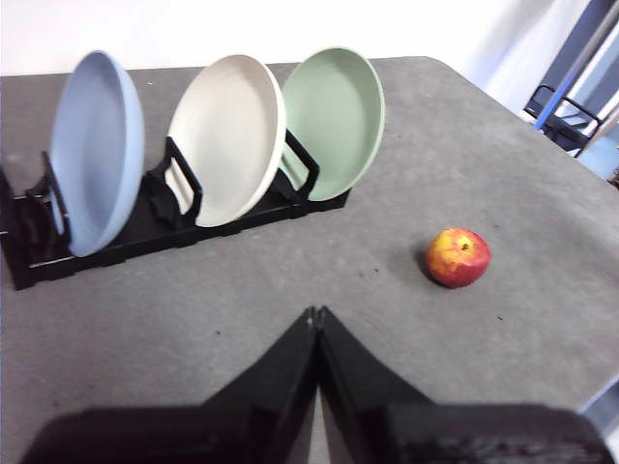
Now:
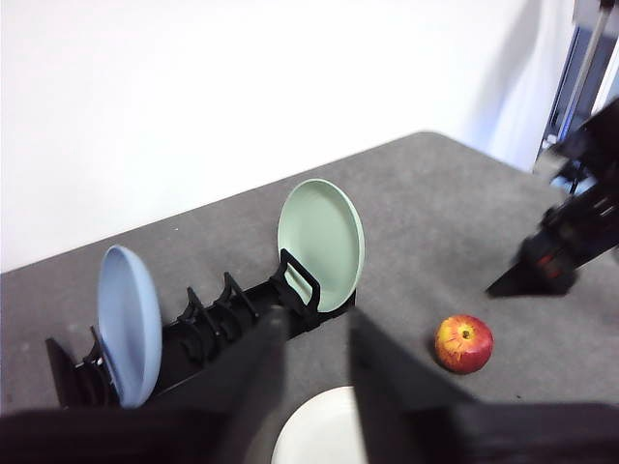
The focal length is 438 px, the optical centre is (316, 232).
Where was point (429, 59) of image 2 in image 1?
out of view
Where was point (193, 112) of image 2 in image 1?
out of view
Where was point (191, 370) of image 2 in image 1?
[158, 230]
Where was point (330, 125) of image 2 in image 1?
[340, 16]
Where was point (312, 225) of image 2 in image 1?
[319, 105]
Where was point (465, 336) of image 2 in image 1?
[464, 249]
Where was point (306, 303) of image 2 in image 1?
[296, 188]
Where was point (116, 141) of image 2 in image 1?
out of view
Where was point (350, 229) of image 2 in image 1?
[368, 112]
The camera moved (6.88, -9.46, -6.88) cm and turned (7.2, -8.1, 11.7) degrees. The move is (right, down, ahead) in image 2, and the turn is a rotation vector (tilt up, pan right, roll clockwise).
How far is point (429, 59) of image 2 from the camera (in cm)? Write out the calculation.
Same point in image 1: out of view, so can't triangulate
Estimated depth ≈ 109.3 cm
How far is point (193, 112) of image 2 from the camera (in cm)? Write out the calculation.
Same point in image 1: out of view, so can't triangulate
Estimated depth ≈ 81.4 cm
